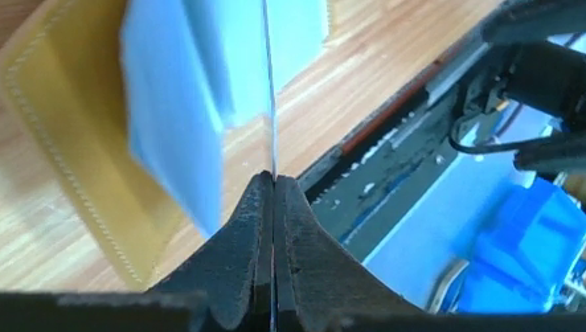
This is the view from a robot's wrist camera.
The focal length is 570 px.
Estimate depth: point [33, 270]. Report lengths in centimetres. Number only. 20.3
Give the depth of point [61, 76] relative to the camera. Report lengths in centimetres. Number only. 14.1
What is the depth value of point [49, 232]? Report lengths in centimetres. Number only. 20.0
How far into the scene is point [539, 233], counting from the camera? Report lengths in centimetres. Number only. 82.7
